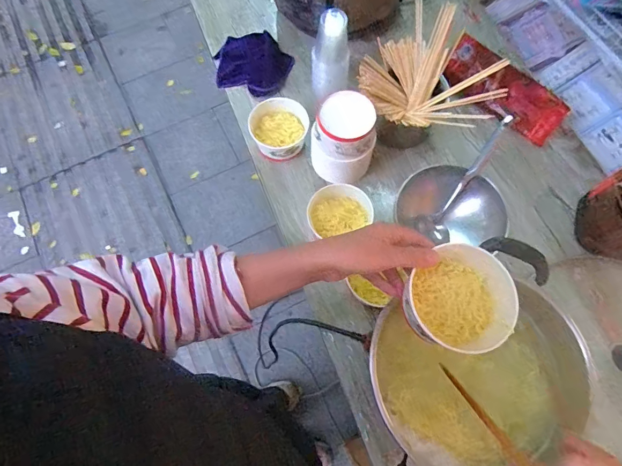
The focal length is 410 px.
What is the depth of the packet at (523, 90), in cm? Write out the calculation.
Endpoints: (452, 56), (557, 128)
True span ≈ 24.9 cm
Span in pixels = √((557 − 452)² + (128 − 56)²) = 127 px
Depth = focal length × true span ÷ span in pixels = 410 × 24.9 ÷ 127 = 80.4 cm
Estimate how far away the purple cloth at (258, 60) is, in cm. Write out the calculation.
Endpoints: (212, 58), (294, 59)
True span ≈ 17.2 cm
Span in pixels = √((294 − 212)² + (59 − 58)²) = 82 px
Depth = focal length × true span ÷ span in pixels = 410 × 17.2 ÷ 82 = 86.0 cm
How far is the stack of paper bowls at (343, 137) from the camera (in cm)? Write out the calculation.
Endpoints: (344, 90), (344, 183)
True span ≈ 16.0 cm
Span in pixels = 183 − 90 = 93 px
Depth = focal length × true span ÷ span in pixels = 410 × 16.0 ÷ 93 = 70.5 cm
